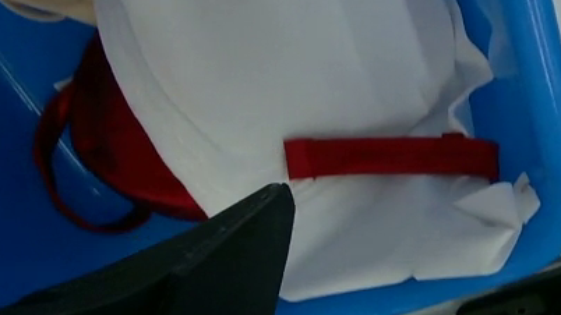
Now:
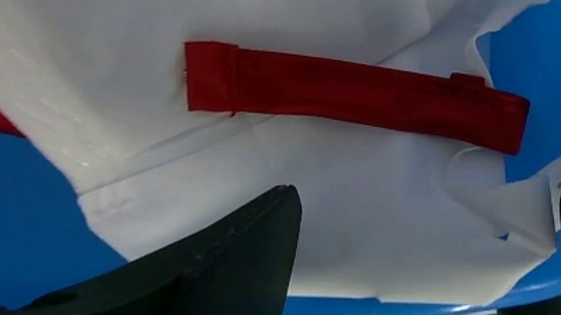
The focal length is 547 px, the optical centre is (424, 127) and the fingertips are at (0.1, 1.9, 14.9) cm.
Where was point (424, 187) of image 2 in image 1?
[436, 205]
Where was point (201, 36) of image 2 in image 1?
[293, 136]
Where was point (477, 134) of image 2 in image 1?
[465, 167]
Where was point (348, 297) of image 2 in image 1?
[396, 282]
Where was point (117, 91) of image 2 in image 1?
[253, 179]
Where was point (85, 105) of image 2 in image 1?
[237, 191]
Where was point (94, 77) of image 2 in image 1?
[241, 173]
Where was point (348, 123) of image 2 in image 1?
[384, 174]
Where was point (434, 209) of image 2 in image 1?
[444, 217]
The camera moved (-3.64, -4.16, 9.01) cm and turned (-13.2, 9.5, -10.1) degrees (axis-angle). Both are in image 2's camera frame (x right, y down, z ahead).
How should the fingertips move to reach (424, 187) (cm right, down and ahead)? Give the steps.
In image 1: (436, 205)
Lens distortion: small
Without the rotation = (436, 205) rotated by (13.2, -9.5, 10.1) degrees = (342, 72)
Disparity in y = 72 - 187 = -115 px
Pixels from centre = 72 - 127 = -55 px
Depth = (focal length × move down - pixels from centre × move ahead) / disparity = (547 × (-4.16) - (-55) × 9.01) / (-115) = (-2275.52 - (-495.55)) / (-115) = -1779.97 / (-115) = 15.5 cm
Right of the camera = (x - centre x) × depth / focal length = (424 - 424) × 15.5 / 547 = 0.0 cm
Down from the camera = (y - centre y) × depth / focal length = (187 - 127) × 15.5 / 547 = 1.7 cm
Offset = (right, down, depth) - fingertips = (0.0, 1.7, 15.5) - (0.1, 1.9, 14.9) = (-0.1, -0.2, 0.6) cm
Would closing now pinch that exact spot? maybe
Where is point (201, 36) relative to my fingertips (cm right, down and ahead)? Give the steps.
In image 1: (293, 136)
Lens distortion: small
Without the rotation = (293, 136) rotated by (13.2, -9.5, 10.1) degrees = (199, -29)
Disparity in y = -29 - 36 = -65 px
Pixels from centre = -29 - 127 = -156 px
Depth = (focal length × move down - pixels from centre × move ahead) / disparity = (547 × (-4.16) - (-156) × 9.01) / (-65) = (-2275.52 - (-1405.56)) / (-65) = -869.96 / (-65) = 13.4 cm
Right of the camera = (x - centre x) × depth / focal length = (201 - 424) × 13.4 / 547 = -5.5 cm
Down from the camera = (y - centre y) × depth / focal length = (36 - 127) × 13.4 / 547 = -2.2 cm
Offset = (right, down, depth) - fingertips = (-5.5, -2.2, 13.4) - (0.1, 1.9, 14.9) = (-5.6, -4.1, -1.5) cm
Would closing now pinch that exact spot? no
